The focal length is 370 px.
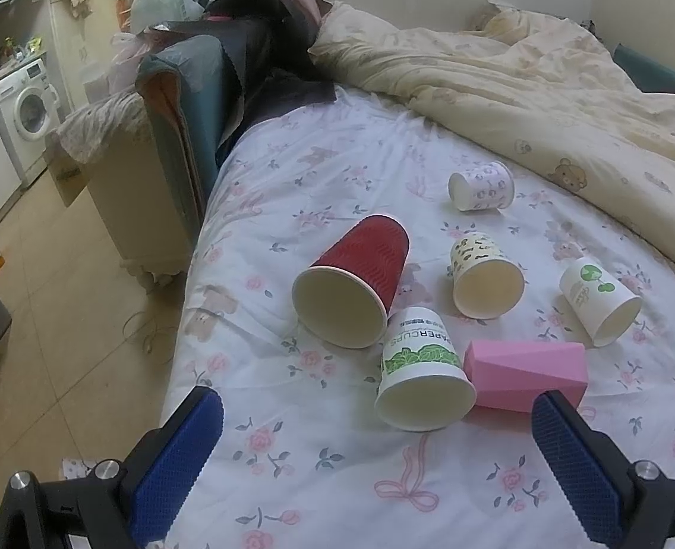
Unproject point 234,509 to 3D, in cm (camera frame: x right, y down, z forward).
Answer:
(-7.8, 16.4, 21.4)

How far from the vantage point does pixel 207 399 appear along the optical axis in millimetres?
104

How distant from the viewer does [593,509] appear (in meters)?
0.057

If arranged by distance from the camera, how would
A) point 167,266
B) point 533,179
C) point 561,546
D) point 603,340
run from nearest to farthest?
point 561,546 < point 603,340 < point 533,179 < point 167,266

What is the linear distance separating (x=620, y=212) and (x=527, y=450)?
15.78 inches

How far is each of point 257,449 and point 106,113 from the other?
2.335ft

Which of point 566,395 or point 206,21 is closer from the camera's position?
point 566,395

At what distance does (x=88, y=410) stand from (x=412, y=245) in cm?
93.1

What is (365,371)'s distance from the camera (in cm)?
30.9

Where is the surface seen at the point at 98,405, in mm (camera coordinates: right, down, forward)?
(-651, 338, 782)

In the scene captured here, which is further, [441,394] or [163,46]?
[163,46]

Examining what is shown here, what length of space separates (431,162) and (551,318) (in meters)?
0.324

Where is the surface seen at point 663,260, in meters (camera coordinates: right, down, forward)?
(0.466, -0.025, 0.372)

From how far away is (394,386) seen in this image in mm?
234

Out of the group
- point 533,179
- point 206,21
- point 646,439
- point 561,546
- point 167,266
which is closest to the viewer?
point 561,546

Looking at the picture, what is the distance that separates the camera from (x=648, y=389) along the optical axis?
261 millimetres

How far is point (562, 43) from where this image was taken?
913 mm

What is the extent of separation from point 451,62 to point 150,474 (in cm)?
90.3

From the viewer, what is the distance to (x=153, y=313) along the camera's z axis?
3.202 ft

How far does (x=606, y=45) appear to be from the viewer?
1078 millimetres

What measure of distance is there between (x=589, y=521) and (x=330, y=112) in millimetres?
774

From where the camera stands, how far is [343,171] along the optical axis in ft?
1.722

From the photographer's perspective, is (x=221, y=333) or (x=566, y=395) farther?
(x=221, y=333)
